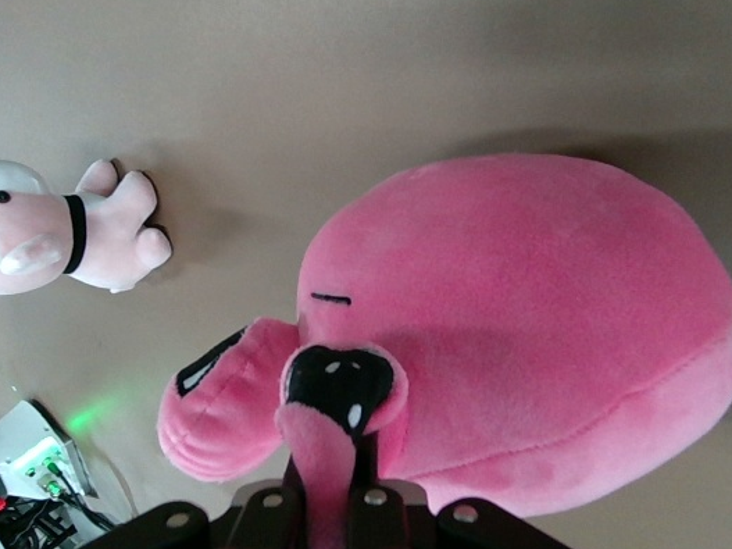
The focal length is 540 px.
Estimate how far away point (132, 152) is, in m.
0.505
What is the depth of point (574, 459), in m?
0.175
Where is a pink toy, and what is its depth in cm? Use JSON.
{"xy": [522, 316], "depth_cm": 18.4}
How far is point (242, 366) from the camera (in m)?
0.201
